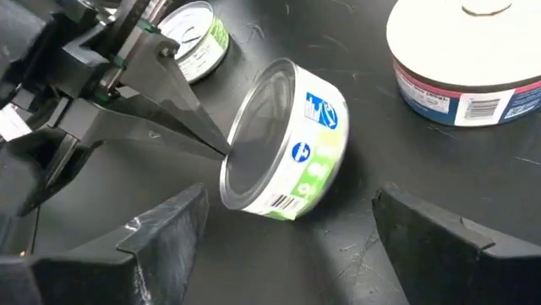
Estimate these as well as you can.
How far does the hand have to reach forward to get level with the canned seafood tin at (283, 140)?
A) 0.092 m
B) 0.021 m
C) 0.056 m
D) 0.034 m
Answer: B)
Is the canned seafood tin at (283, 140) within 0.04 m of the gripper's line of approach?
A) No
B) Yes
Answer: B)
